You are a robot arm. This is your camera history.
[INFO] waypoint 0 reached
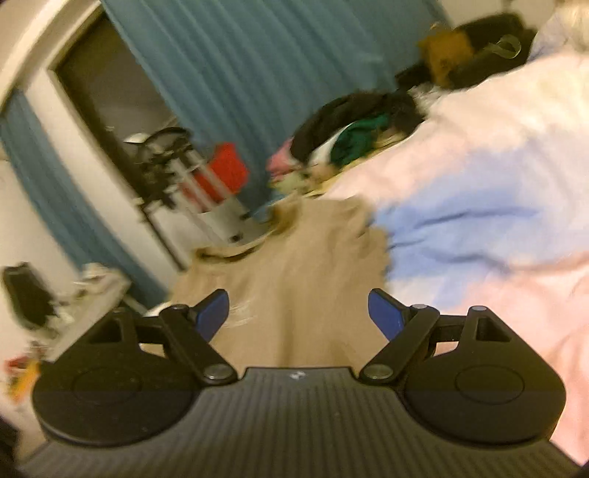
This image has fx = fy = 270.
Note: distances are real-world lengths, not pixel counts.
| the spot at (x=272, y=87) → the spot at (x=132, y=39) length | 92.5 cm. |
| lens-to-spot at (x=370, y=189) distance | 43.3 cm. |
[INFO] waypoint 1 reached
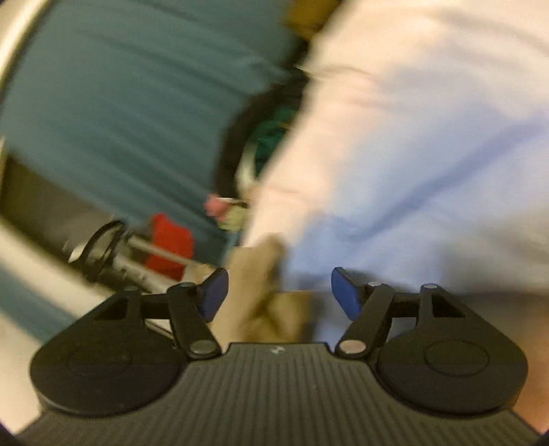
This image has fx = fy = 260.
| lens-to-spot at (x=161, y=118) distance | 122.0 cm. |
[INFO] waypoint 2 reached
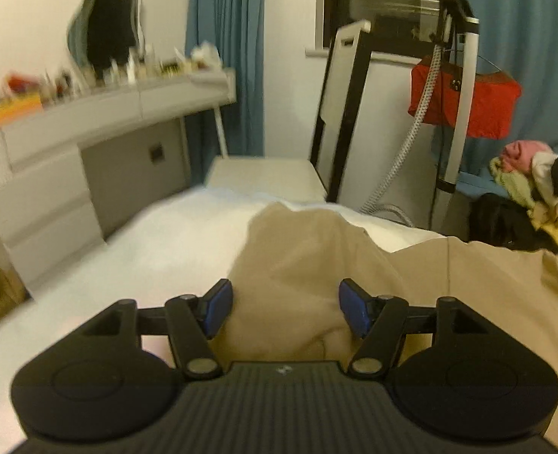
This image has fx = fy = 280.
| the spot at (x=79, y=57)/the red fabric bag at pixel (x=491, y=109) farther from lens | The spot at (x=79, y=57). |
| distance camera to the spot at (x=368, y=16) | 105.2 cm. |
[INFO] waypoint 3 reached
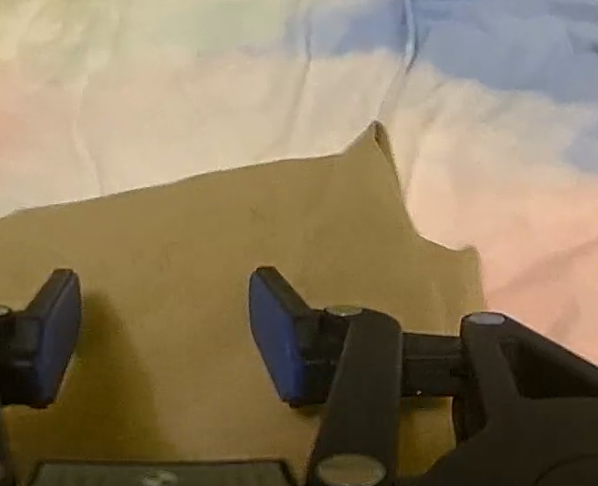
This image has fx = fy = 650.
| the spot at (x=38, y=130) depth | 33.2 cm. |
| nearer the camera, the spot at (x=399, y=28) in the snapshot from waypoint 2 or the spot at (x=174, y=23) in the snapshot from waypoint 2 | The spot at (x=399, y=28) in the snapshot from waypoint 2. |
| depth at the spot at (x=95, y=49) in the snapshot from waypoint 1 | 103.9 cm. |
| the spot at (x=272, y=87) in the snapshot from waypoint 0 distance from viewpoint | 132.0 cm. |
